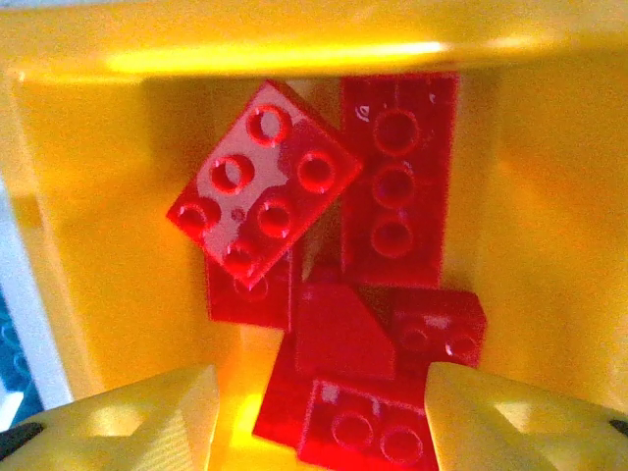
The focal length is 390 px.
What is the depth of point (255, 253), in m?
0.10
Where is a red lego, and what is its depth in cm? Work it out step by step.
Pixel: (280, 166)
Opposite edges: (218, 143), (309, 226)
Apparent span = √((309 - 218)² + (226 - 143)²) = 123 px
Real span ≈ 3.1 cm
Distance from the camera = focal length × real span / apparent span = 390 × 3.1 / 123 = 9.8 cm
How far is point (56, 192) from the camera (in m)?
0.08
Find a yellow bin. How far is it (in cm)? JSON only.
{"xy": [121, 93], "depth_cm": 9.3}
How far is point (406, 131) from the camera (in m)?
0.11
